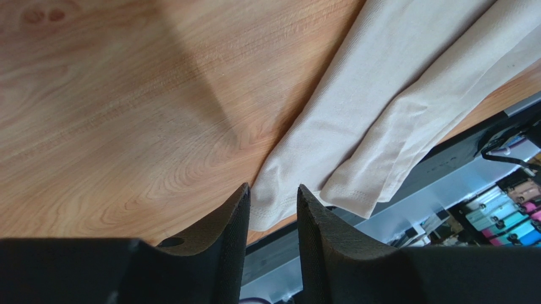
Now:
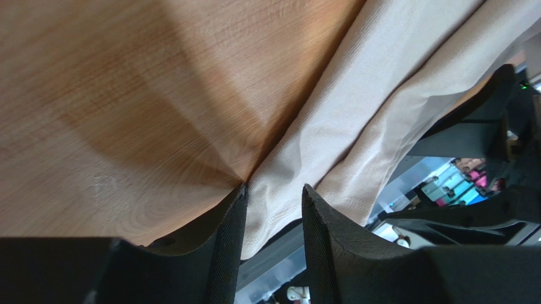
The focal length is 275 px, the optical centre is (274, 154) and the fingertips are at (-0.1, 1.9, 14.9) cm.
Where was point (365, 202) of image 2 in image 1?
[370, 197]
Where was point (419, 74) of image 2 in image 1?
[414, 84]
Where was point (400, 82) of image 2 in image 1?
[398, 90]
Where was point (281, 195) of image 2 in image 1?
[293, 178]
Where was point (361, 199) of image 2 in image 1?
[366, 194]
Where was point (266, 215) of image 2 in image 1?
[279, 193]
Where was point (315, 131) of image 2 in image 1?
[318, 124]
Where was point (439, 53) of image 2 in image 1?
[431, 68]
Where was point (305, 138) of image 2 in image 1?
[309, 129]
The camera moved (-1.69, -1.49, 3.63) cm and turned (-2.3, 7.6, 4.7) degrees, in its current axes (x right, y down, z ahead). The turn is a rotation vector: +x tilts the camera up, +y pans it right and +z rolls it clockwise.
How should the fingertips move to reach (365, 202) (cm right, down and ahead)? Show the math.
Same point in image 1: (370, 197)
Lens distortion: small
With the camera's turn undone = (370, 197) rotated by (2.3, -7.6, -4.7) degrees = (333, 178)
Parallax in x = 333 - 365 = -32 px
Pixels from centre = 333 - 274 = 59 px
Depth = (focal length * move right - pixels from centre * move ahead) / parallax = (275 * (-1.69) - 59 * 3.63) / (-32) = (-464.75 - 214.17) / (-32) = -678.92 / (-32) = 21.2 cm
Right of the camera = (x - centre x) * depth / focal length = (365 - 274) * 21.2 / 275 = 7.0 cm
Down from the camera = (y - centre y) * depth / focal length = (202 - 154) * 21.2 / 275 = 3.7 cm
From the fingertips = (right, down, depth) - fingertips = (7.0, 3.7, 21.2) - (-0.1, 1.9, 14.9) = (7.1, 1.8, 6.3) cm
Between the fingers? no
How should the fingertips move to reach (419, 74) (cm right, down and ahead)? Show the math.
Same point in image 1: (414, 84)
Lens distortion: small
With the camera's turn undone = (414, 84) rotated by (2.3, -7.6, -4.7) degrees = (366, 67)
Parallax in x = 366 - 419 = -53 px
Pixels from centre = 366 - 274 = 92 px
Depth = (focal length * move right - pixels from centre * move ahead) / parallax = (275 * (-1.69) - 92 * 3.63) / (-53) = (-464.75 - 333.96) / (-53) = -798.71 / (-53) = 15.1 cm
Right of the camera ≈ 8.1 cm
Down from the camera ≈ -4.5 cm
From the fingertips = (right, down, depth) - fingertips = (8.1, -4.5, 15.1) - (-0.1, 1.9, 14.9) = (8.2, -6.4, 0.2) cm
Between the fingers? no
